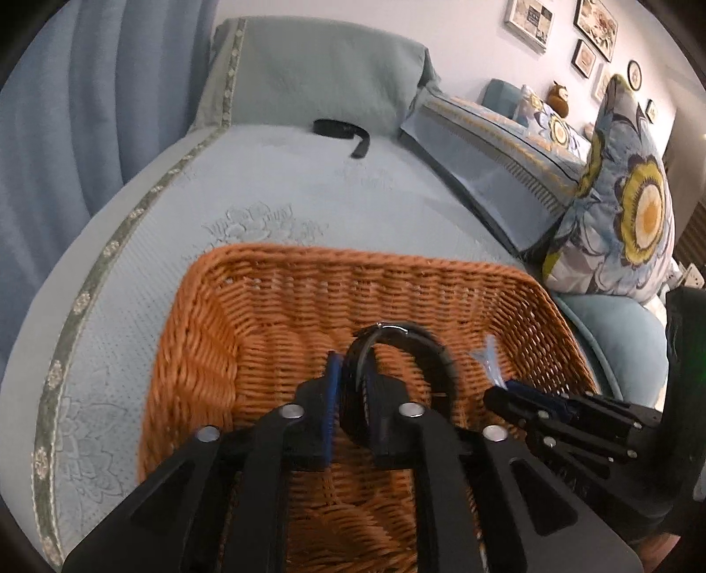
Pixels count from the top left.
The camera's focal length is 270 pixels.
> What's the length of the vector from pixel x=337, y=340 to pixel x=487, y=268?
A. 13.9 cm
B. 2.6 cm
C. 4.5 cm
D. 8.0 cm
A
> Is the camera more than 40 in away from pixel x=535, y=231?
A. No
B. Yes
A
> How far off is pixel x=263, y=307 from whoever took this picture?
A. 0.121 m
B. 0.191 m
B
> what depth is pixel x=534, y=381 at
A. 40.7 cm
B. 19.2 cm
B
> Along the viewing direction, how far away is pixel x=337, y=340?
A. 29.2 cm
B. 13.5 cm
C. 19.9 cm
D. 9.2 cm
C
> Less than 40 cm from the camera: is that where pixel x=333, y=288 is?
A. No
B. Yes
B
